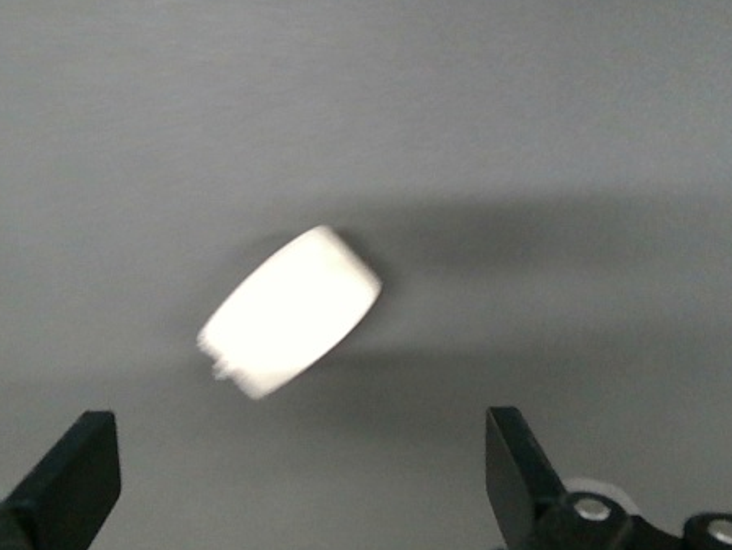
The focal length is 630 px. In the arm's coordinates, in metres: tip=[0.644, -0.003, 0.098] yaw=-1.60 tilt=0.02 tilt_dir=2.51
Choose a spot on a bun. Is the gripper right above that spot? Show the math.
Bun: pixel (289, 312)
Where the gripper would land: (318, 360)
Offset right in the picture ≈ -0.010 m
Offset up in the picture ≈ 0.019 m
Picture right, in the arm's axes = (cos(yaw), sin(yaw)) = (cos(-1.60), sin(-1.60)) = (-0.029, -1.000)
Picture up, in the arm's axes = (-sin(yaw), cos(yaw)) = (1.000, -0.029)
Move = offset right × picture right + offset up × picture up = -0.010 × (-0.029, -1.000) + 0.019 × (1.000, -0.029) = (0.019, 0.009) m
Goal = tip + move = (0.644, -0.003) + (0.019, 0.009) = (0.663, 0.006) m
Distance to move = √(0.019² + 0.009²) = 0.021 m
Lined up (within 0.02 m)? 0.021 ≥ 0.02, so no
